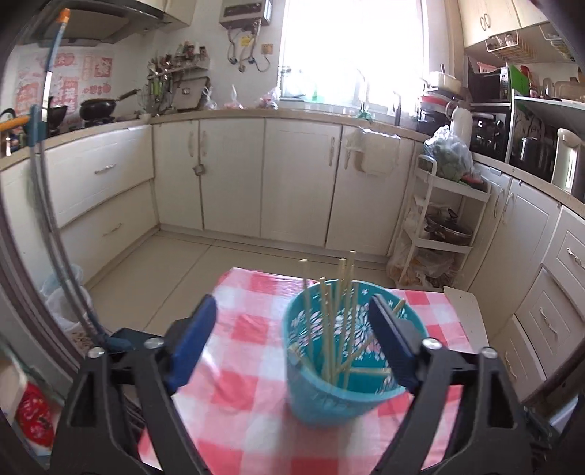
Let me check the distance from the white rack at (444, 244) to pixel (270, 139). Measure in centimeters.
Somewhere around 96.7 centimeters.
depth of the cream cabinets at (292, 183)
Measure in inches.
Looks like 44.0 inches.
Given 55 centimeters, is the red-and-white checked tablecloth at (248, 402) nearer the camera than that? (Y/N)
Y
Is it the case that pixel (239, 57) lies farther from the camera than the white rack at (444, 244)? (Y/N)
Y
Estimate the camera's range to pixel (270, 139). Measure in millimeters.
Maybe 1029 millimeters.
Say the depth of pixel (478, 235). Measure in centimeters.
That's 81.4 centimeters.
